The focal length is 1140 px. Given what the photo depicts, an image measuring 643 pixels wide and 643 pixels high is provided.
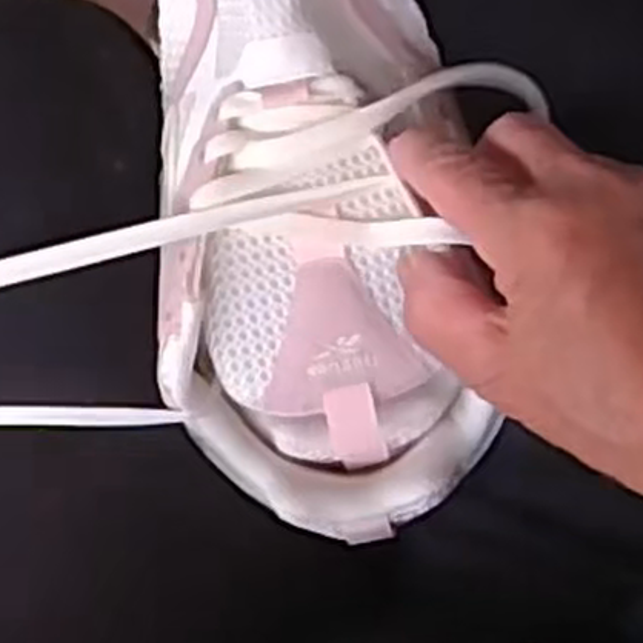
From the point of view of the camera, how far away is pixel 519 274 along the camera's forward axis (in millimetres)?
295

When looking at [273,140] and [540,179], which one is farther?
[273,140]

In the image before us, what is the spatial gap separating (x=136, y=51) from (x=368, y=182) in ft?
0.36

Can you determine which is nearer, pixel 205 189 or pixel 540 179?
pixel 540 179

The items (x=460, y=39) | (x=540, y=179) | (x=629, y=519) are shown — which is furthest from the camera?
(x=460, y=39)

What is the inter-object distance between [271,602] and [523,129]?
0.17 metres

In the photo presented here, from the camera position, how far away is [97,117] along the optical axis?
1.273 ft

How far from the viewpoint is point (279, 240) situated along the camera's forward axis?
359 millimetres

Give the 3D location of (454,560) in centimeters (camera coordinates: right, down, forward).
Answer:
(4.5, 8.0, 38.2)

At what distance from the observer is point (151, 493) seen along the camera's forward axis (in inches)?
14.76

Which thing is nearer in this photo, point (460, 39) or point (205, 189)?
point (205, 189)

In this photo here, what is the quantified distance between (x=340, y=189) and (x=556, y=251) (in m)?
0.09

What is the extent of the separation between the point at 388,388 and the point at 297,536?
0.194ft

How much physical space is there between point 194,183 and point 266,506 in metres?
0.11

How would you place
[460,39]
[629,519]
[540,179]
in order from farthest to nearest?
1. [460,39]
2. [629,519]
3. [540,179]

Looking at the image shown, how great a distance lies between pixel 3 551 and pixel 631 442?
0.648 feet

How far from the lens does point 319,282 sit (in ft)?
1.17

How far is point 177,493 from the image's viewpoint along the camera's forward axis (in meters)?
0.38

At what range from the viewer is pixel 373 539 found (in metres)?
0.38

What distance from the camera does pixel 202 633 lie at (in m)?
0.37

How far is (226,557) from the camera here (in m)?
0.37

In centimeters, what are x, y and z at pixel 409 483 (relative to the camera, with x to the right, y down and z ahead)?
(2.9, 5.2, 36.7)

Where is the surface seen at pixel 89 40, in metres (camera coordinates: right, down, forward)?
(-0.080, -0.097, 0.395)
